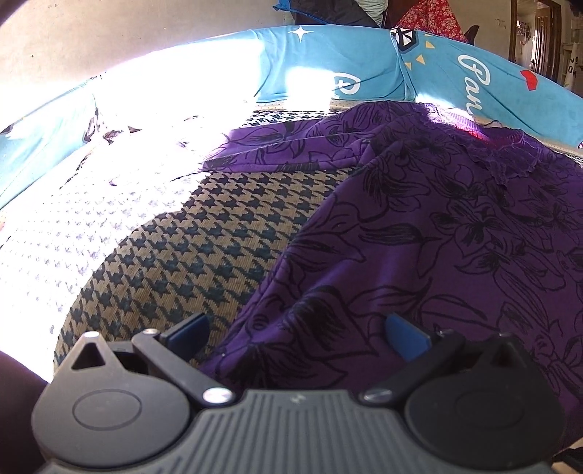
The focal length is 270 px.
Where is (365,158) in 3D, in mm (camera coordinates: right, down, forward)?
(71, -100, 272)

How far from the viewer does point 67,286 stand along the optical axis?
0.611 ft

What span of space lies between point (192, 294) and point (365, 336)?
0.403 feet

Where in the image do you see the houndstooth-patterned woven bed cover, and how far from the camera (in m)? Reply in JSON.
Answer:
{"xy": [204, 255], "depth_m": 0.214}

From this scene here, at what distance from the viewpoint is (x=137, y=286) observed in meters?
0.191

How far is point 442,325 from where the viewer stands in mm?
151

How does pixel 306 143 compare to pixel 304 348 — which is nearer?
pixel 304 348

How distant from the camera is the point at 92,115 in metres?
0.445

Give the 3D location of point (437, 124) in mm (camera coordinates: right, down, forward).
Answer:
(229, -209, 369)

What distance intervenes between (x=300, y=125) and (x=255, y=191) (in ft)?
0.538

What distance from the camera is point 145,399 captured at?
0.170 feet

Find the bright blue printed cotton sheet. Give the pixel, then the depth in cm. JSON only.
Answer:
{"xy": [346, 66], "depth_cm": 42.8}

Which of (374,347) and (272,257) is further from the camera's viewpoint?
(272,257)

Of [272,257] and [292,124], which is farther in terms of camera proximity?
[292,124]

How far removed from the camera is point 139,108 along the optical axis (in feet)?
1.613

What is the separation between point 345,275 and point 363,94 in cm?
42.7

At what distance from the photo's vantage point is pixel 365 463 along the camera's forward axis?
3.8 centimetres

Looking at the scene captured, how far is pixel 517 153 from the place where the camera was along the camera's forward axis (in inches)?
12.56

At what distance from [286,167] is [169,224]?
0.142m
